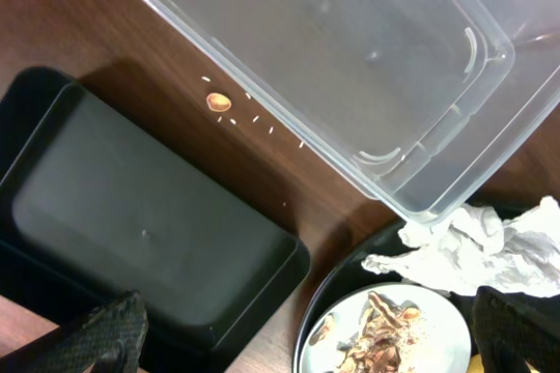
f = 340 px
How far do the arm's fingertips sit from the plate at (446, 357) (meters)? 0.348
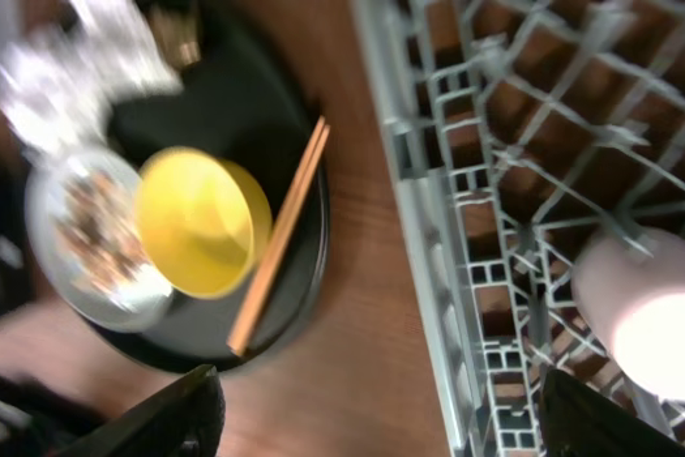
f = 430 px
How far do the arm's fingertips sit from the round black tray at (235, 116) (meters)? 0.320
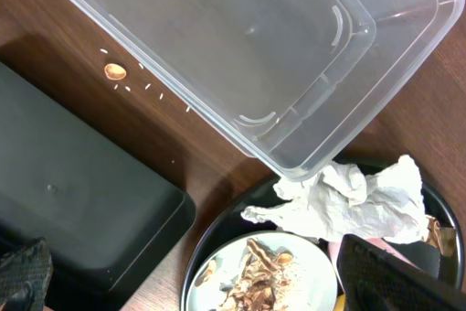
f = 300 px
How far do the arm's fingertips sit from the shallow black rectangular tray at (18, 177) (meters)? 0.288
